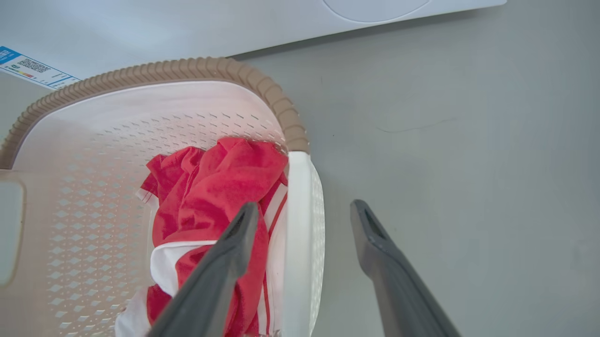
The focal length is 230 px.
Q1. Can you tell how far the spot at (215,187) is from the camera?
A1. 193 millimeters

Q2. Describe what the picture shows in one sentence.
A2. A gripper is held over a white plastic basket with a beige rim that contains red and white fabric, on a grey floor beside a white object.

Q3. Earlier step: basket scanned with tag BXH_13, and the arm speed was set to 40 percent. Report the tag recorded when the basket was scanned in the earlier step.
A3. The tag was BXH_13.

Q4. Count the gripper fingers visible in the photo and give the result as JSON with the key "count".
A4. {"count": 2}

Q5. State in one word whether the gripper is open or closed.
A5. Open

